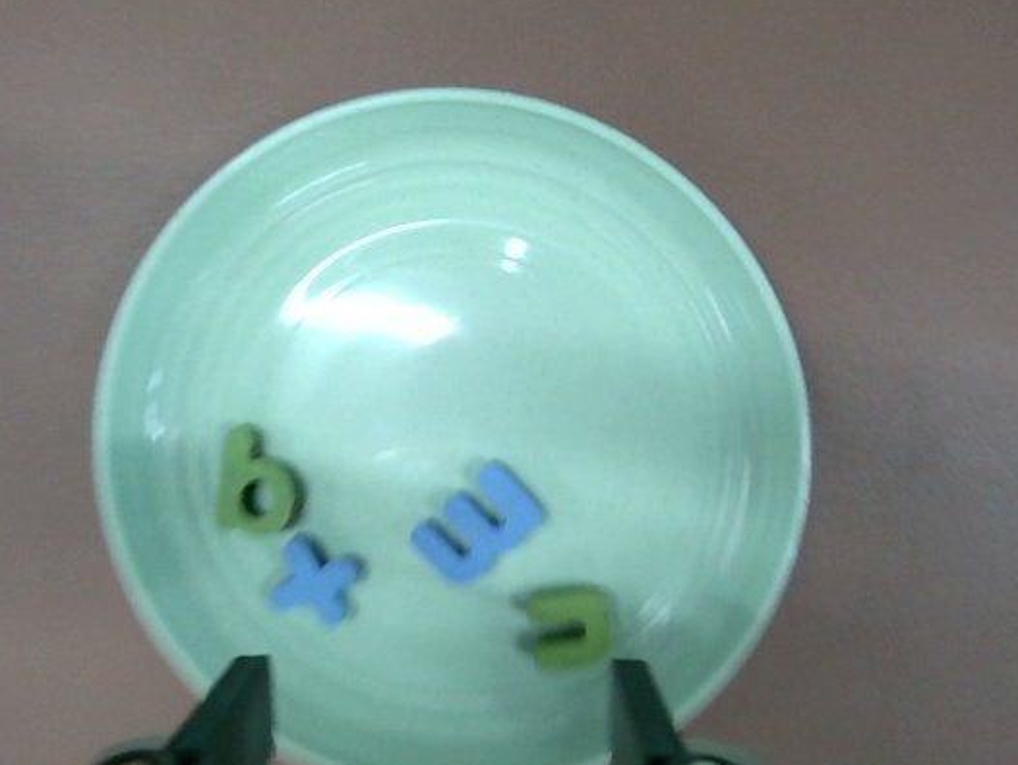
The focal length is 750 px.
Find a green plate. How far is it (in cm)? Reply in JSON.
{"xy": [444, 190], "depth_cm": 21.8}
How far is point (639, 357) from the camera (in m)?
0.223
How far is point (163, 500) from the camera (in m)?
0.225
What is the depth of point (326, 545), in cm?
23.7
